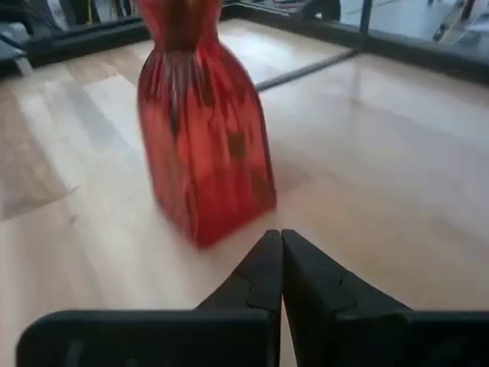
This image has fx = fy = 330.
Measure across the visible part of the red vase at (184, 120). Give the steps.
Real size ≈ 5.9 cm
Endpoints: (140, 129), (260, 107)
Size in pixels = √((260 - 140)² + (129 - 107)²) = 122 px
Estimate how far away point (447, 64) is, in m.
0.299
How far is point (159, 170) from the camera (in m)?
0.165
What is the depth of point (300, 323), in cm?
7.9
